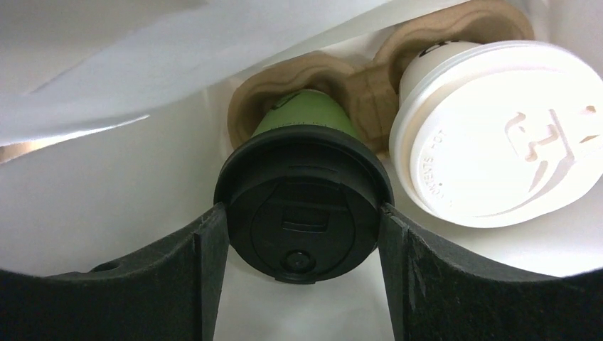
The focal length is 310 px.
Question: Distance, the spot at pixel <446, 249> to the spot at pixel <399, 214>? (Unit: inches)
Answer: 1.4 in

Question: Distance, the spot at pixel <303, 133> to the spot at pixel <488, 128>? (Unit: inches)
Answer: 3.8 in

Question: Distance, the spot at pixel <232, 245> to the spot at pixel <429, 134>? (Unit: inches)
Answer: 4.4 in

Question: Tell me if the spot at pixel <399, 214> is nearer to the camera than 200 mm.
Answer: yes

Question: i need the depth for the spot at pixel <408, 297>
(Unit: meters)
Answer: 0.096 m

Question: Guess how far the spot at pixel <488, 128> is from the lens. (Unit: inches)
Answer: 6.1 in

